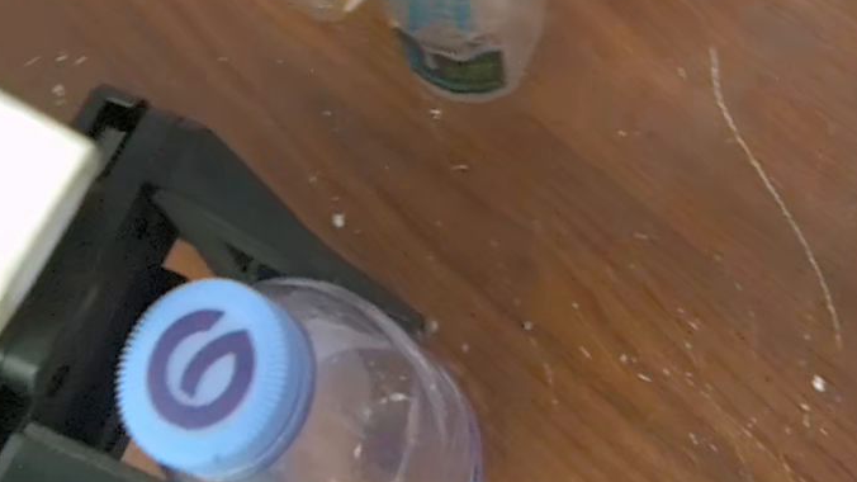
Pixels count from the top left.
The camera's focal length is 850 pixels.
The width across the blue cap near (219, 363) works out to 3.7 cm.
